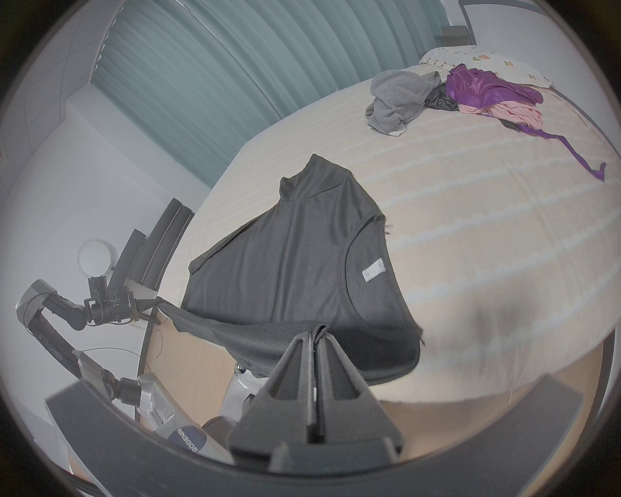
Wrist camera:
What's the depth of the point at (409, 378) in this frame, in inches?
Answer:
5.4
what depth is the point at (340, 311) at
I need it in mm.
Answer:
210
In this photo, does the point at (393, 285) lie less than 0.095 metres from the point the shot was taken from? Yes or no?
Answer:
no
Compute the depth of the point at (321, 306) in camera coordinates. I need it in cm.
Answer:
22.8
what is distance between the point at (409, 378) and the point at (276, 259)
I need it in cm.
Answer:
27.8
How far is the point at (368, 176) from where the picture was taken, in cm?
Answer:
30.7
